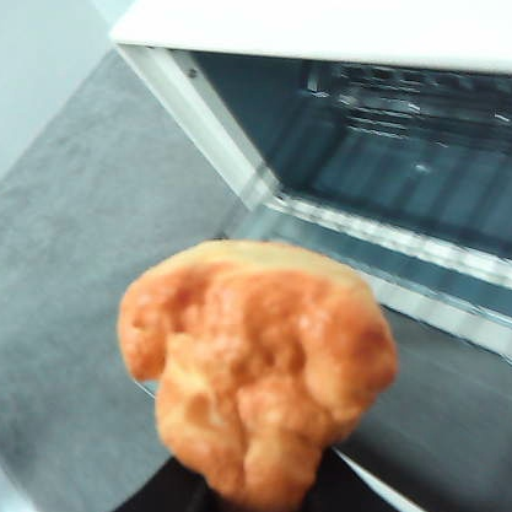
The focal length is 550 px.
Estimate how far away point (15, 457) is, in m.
0.48
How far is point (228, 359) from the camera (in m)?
0.08
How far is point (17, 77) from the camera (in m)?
1.30
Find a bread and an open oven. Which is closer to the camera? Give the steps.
Bread: at (262, 361), depth ≈ 8.3 cm
Open oven: at (366, 25), depth ≈ 20.7 cm
Comparison: 8.3 < 20.7
Closer to the camera: bread
